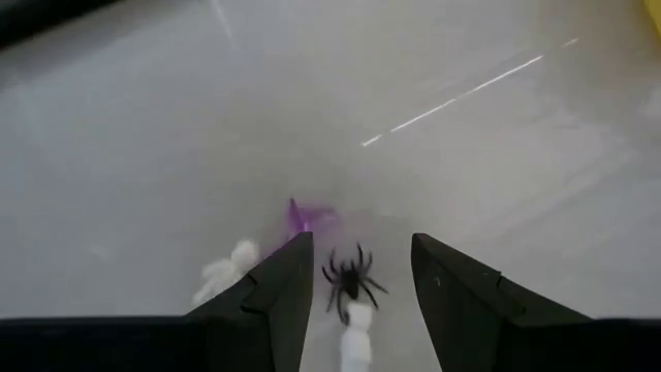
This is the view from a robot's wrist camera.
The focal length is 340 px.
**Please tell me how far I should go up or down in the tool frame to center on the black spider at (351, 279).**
Down: 4.2 cm.

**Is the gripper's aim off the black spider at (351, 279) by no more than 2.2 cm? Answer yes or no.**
No.

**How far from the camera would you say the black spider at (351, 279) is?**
16.4 cm.

